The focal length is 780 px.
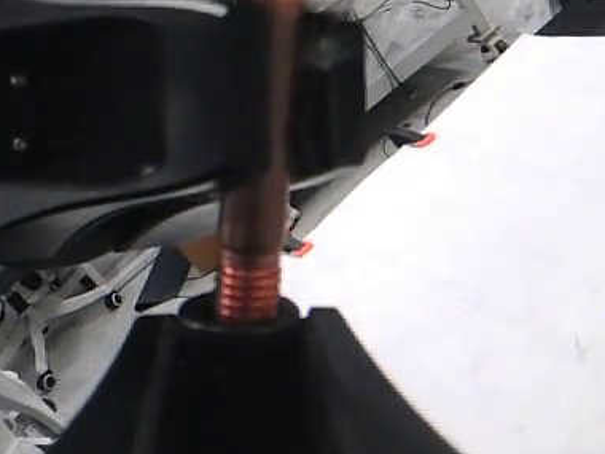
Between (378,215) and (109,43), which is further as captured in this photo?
(378,215)

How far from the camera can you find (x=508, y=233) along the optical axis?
0.549 meters

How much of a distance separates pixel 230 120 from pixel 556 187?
1.614ft

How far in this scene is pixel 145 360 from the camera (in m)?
0.100

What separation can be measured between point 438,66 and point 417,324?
1.932 metres

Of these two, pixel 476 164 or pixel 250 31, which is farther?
pixel 476 164

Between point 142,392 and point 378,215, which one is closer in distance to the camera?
point 142,392

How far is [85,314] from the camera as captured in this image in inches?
98.78

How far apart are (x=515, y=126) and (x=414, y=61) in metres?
1.627

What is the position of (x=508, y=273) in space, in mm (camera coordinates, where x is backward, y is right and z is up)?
(-519, 130, -28)

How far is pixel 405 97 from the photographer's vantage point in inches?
90.69

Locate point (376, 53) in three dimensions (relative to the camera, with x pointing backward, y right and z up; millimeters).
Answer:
(-2272, 218, 506)

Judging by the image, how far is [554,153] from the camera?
1.932 ft

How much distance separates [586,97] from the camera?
0.623 metres

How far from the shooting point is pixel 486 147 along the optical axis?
0.645 m

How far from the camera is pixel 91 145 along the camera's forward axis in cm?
12.6

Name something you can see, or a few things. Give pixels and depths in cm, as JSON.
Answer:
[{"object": "black sleeve", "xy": [234, 429], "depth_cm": 10.5}]

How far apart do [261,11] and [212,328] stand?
0.136 feet
